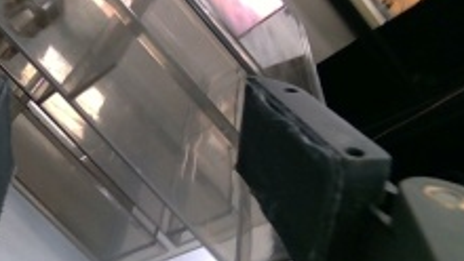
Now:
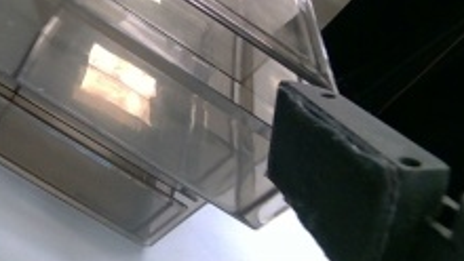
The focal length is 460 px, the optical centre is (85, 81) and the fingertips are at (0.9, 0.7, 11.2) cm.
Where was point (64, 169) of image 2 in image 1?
[56, 186]
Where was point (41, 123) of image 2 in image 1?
[49, 135]
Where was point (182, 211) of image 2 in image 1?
[161, 253]
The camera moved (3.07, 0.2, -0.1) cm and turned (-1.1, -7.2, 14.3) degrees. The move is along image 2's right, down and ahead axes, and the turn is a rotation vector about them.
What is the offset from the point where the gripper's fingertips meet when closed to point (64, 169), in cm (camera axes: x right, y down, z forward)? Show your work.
In image 1: (56, 186)
Lens distortion: small
Without the rotation = (56, 186) rotated by (1.1, 7.2, -14.3) degrees = (139, 174)
Disparity in x = 139 - 64 = 75 px
Pixels from centre = 139 - 85 = 54 px
Depth = (focal length * move right - pixels from centre * move ahead) / disparity = (460 * 3.07 - 54 * (-0.1)) / 75 = (1412.2 - (-5.4)) / 75 = 1417.6 / 75 = 18.9 cm
Right of the camera = (x - centre x) * depth / focal length = (64 - 85) * 18.9 / 460 = -0.9 cm
Down from the camera = (y - centre y) * depth / focal length = (169 - 81) * 18.9 / 460 = 3.6 cm
From the fingertips = (right, down, depth) - fingertips = (-0.9, 3.6, 18.9) - (0.9, 0.7, 11.2) = (-1.8, 2.9, 7.7) cm
Is that point where the fingertips would close? no
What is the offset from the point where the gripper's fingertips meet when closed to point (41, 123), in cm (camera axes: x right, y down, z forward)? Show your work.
In image 1: (49, 135)
Lens distortion: small
Without the rotation = (49, 135) rotated by (1.1, 7.2, -14.3) degrees = (120, 126)
Disparity in x = 120 - 41 = 79 px
Pixels from centre = 120 - 85 = 35 px
Depth = (focal length * move right - pixels from centre * move ahead) / disparity = (460 * 3.07 - 35 * (-0.1)) / 79 = (1412.2 - (-3.5)) / 79 = 1415.7 / 79 = 17.9 cm
Right of the camera = (x - centre x) * depth / focal length = (41 - 85) * 17.9 / 460 = -1.7 cm
Down from the camera = (y - centre y) * depth / focal length = (123 - 81) * 17.9 / 460 = 1.6 cm
From the fingertips = (right, down, depth) - fingertips = (-1.7, 1.6, 17.9) - (0.9, 0.7, 11.2) = (-2.6, 0.9, 6.7) cm
Is that point where the fingertips would close? no
